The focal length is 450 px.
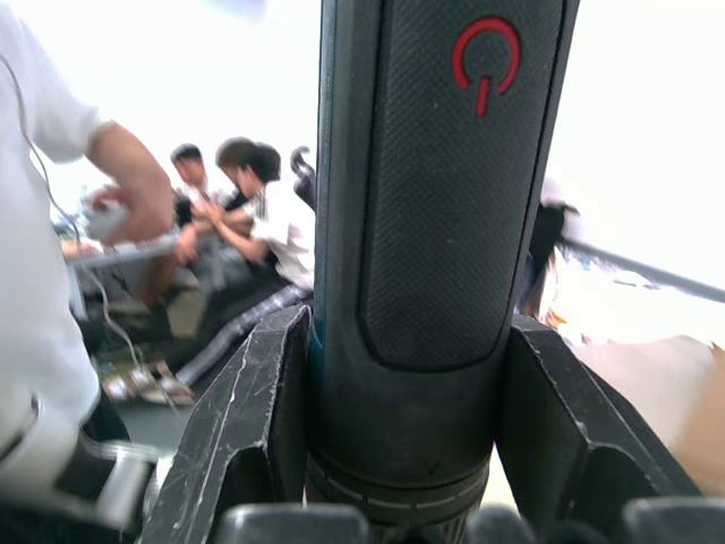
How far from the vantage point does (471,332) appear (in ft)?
0.225

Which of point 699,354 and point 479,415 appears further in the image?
point 699,354

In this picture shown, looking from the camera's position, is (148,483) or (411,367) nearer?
(411,367)

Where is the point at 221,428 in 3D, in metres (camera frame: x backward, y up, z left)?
(-0.059, -0.022, 0.020)

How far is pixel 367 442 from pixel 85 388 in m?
0.732

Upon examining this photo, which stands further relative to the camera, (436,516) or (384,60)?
(436,516)

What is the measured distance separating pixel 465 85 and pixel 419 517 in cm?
7.2

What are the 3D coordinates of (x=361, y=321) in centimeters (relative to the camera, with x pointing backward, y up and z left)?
(-6.6, -0.9, 0.1)

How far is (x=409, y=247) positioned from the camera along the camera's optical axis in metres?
0.061

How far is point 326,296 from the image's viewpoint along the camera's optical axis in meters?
0.069

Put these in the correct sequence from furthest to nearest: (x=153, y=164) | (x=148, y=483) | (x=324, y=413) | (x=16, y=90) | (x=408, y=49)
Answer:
(x=153, y=164) > (x=16, y=90) > (x=148, y=483) > (x=324, y=413) > (x=408, y=49)

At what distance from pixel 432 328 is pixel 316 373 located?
0.073ft

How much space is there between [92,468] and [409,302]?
320 mm

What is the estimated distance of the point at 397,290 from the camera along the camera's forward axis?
0.064 m

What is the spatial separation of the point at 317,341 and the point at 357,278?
0.053 feet

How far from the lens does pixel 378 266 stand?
63 millimetres

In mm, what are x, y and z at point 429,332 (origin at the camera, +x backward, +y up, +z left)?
(-67, -10, -9)

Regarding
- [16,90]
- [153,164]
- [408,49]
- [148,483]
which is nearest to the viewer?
[408,49]

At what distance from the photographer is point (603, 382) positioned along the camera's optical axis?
65mm

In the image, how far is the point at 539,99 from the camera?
0.059 m

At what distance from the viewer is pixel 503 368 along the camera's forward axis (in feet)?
0.259

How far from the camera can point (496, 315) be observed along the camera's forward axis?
0.228ft
